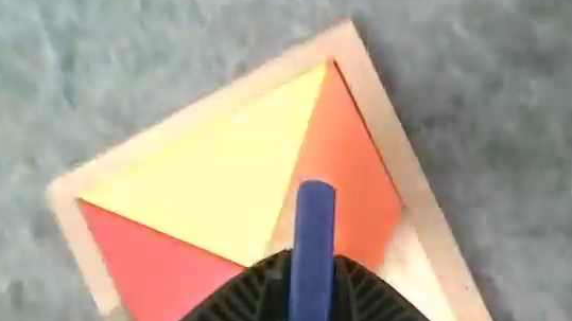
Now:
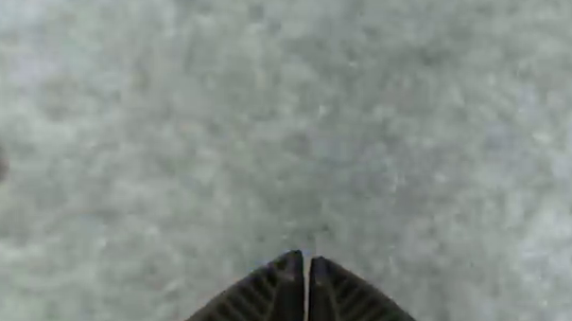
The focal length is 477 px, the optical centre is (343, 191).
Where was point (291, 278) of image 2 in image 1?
on the gripper
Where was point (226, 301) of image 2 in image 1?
on the gripper
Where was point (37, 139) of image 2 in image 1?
out of view
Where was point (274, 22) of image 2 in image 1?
out of view
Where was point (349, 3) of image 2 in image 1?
out of view
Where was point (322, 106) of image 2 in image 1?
out of view
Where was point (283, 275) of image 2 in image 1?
on the gripper
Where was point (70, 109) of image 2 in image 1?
out of view
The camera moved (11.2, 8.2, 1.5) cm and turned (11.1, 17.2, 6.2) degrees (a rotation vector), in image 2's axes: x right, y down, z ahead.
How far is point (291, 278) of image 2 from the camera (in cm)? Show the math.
Match in image 1: it moves with the camera, so can't triangulate
Depth by eye ≈ 11.3 cm
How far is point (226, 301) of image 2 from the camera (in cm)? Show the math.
Match in image 1: it moves with the camera, so can't triangulate
Depth by eye ≈ 10.4 cm
